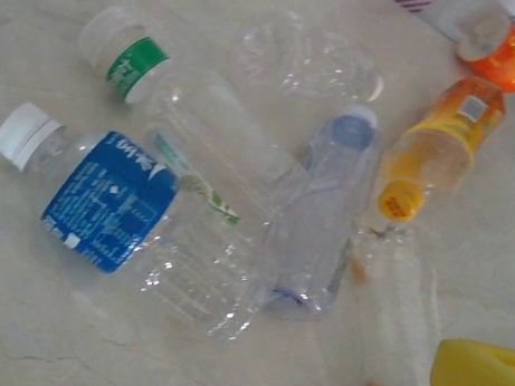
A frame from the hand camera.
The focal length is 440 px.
Input: If you cut the picture in two and binned the half without the white-capped bottle seen at (104, 196), which half, left or right, did you bin?
Options: right | left
Output: right
Input: If the camera's view of one object were obstructed by the other after lining them up, which would be getting obstructed, the white-capped bottle seen at (104, 196) or the yellow-capped bottle seen at (431, 157)?
Options: the white-capped bottle | the yellow-capped bottle
Output: the yellow-capped bottle
Input: Of the yellow-capped bottle seen at (431, 157) and the white-capped bottle seen at (104, 196), is the white-capped bottle seen at (104, 196) the one that isn't nearer the camera?
Options: yes | no
Output: no
Input: Reading the picture like a line of English text, which of the yellow-capped bottle seen at (431, 157) or the white-capped bottle seen at (104, 196) would you reach first?
Options: the white-capped bottle | the yellow-capped bottle
Output: the white-capped bottle
